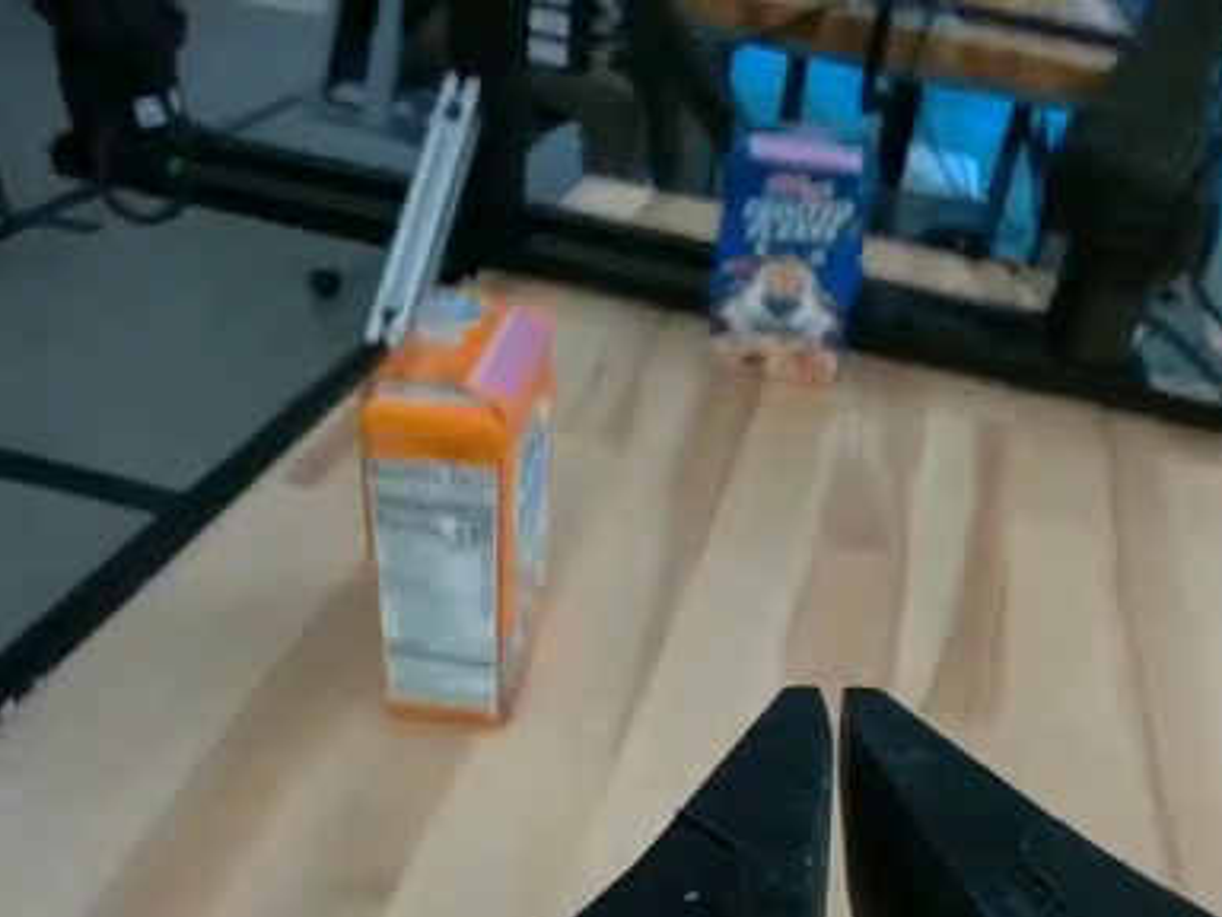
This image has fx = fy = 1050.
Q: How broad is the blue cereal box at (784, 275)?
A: About 7.0 centimetres, judging by the image.
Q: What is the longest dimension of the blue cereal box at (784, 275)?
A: Approximately 12.5 centimetres.
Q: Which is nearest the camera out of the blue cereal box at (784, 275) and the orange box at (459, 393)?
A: The orange box is nearer the lens.
